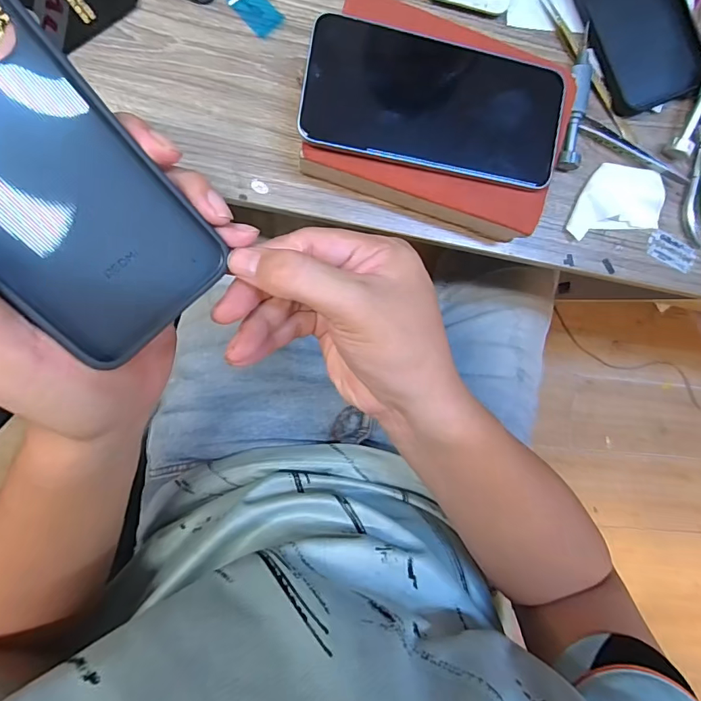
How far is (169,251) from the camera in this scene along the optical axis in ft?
0.715

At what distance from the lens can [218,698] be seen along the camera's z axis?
235mm

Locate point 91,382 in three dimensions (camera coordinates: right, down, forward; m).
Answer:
(-0.108, 0.012, 0.201)

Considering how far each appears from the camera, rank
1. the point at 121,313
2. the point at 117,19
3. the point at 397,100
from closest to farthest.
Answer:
the point at 121,313
the point at 397,100
the point at 117,19

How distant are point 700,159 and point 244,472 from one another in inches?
17.75

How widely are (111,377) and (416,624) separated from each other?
23.9 centimetres

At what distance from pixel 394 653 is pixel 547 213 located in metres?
0.298

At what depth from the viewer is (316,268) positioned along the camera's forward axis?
0.208 meters

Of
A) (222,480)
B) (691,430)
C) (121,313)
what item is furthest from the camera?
(691,430)

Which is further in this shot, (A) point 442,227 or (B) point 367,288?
(A) point 442,227

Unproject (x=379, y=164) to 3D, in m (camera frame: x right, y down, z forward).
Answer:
(0.019, -0.117, 0.268)

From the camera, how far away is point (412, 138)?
261 millimetres

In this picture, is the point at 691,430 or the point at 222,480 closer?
the point at 222,480

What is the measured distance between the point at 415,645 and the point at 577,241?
291 millimetres

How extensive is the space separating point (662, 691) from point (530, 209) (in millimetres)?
292

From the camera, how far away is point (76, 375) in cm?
19.4

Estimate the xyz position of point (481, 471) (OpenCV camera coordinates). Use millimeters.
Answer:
(81, 71, 279)

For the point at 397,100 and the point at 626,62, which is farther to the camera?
the point at 626,62

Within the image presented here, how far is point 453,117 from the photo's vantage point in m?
0.260

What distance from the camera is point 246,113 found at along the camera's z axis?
0.970 ft

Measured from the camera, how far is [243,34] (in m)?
0.289

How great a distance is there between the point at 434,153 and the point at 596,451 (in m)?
1.116

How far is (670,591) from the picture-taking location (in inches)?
47.74
